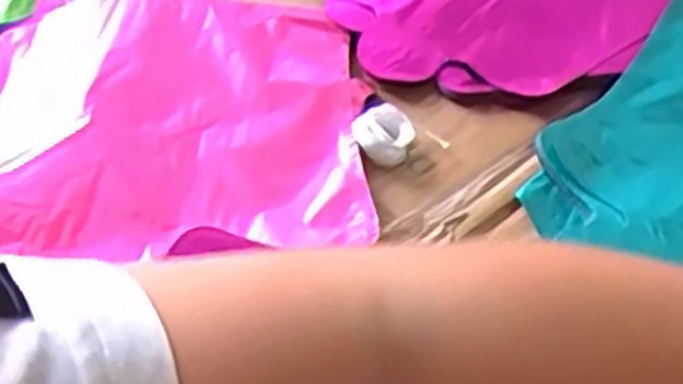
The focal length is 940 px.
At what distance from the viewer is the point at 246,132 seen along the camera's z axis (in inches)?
18.35

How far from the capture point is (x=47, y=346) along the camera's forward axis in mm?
179

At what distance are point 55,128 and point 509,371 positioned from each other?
0.32m

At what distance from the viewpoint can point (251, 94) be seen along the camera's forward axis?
18.94 inches

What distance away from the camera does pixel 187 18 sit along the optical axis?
516mm

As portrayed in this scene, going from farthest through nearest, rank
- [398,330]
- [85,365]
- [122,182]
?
[122,182] > [398,330] > [85,365]

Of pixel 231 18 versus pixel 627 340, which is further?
pixel 231 18

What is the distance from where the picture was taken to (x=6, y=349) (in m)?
0.18

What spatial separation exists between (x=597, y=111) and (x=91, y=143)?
0.25 m

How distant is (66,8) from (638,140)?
1.036ft

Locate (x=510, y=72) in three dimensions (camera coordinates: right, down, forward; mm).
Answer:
(90, -64, 498)

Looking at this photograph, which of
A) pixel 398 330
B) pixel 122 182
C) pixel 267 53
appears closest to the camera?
pixel 398 330

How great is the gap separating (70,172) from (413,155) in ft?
0.54

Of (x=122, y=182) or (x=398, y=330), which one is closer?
(x=398, y=330)

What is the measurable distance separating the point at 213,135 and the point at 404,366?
27.2 cm

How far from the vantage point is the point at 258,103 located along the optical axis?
0.48 m

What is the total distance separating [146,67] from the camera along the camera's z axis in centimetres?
48.8

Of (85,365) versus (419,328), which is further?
(419,328)

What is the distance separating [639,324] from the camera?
0.736 feet

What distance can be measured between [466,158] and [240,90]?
12.1cm

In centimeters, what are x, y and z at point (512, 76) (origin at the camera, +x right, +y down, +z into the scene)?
(9.1, -6.1, 49.7)

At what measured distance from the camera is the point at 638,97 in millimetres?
482

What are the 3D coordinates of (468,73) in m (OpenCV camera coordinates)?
(0.068, -0.063, 0.498)
